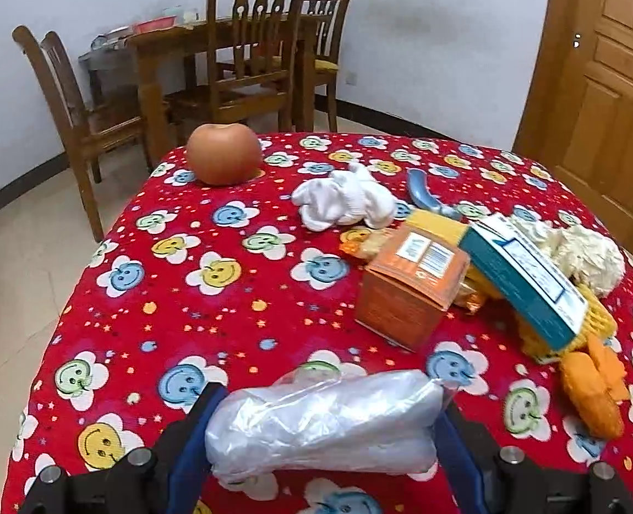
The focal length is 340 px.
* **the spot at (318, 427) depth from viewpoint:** 8.1 cm
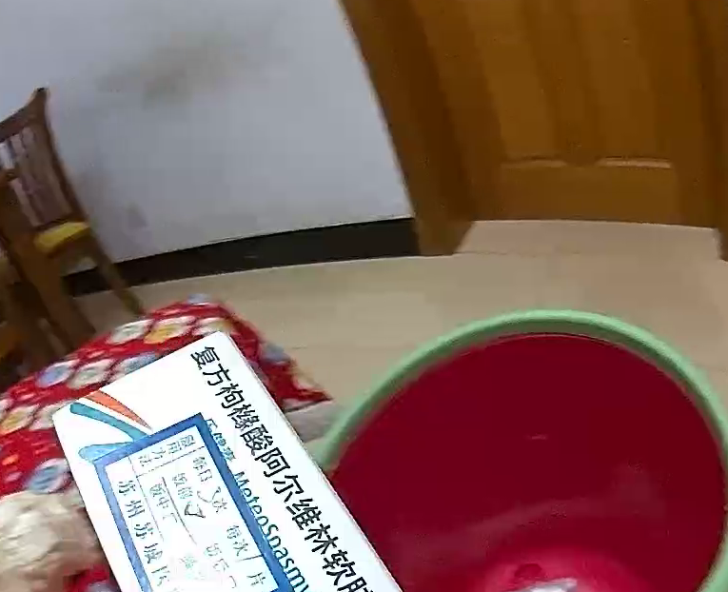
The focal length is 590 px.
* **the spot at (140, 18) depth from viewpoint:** 169.2 cm
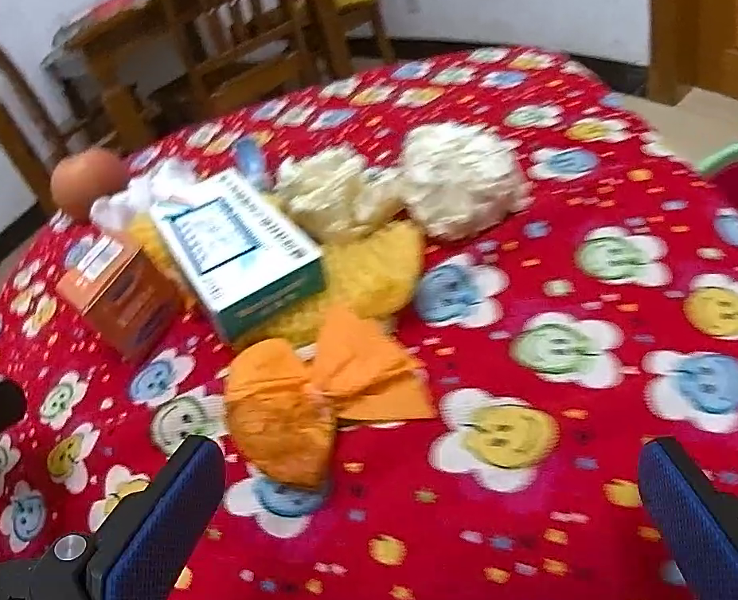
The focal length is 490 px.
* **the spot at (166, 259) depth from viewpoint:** 23.4 cm
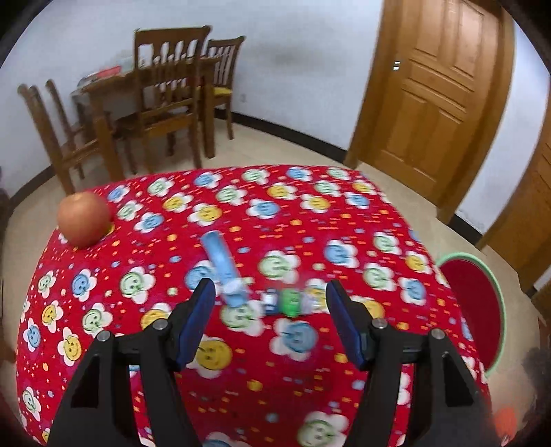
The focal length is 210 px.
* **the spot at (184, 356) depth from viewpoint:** 6.5 cm
